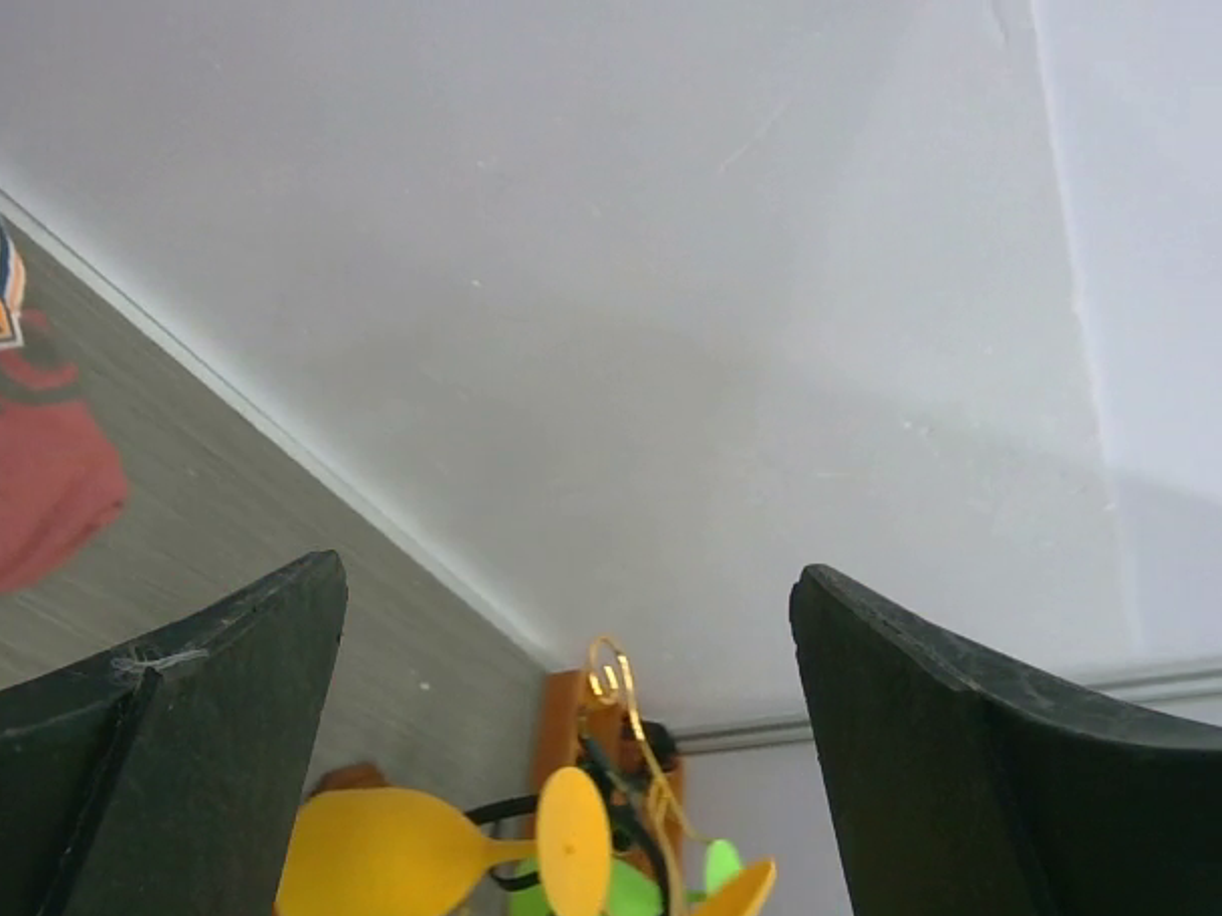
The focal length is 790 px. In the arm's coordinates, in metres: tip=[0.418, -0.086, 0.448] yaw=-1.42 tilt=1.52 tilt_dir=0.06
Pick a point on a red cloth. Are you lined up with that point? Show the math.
Red cloth: at (29, 482)
Going straight down, the gripper lands: left of the picture
Gap right in the picture ≈ 0.042 m
Gap up in the picture ≈ 0.186 m
Picture right, in the arm's axes = (cos(yaw), sin(yaw)) = (cos(-1.42), sin(-1.42)) = (0.150, -0.989)
Picture up, in the arm's axes = (-sin(yaw), cos(yaw)) = (0.989, 0.150)
Move = gap right · picture right + gap up · picture up = 0.042 · (0.150, -0.989) + 0.186 · (0.989, 0.150) = (0.190, -0.014) m
New position = tip + move = (0.418, -0.086) + (0.190, -0.014) = (0.608, -0.100) m
Length of the move = √(0.190² + (-0.014)²) = 0.191 m
Lined up (within 0.02 m)? 0.191 ≥ 0.02, so no
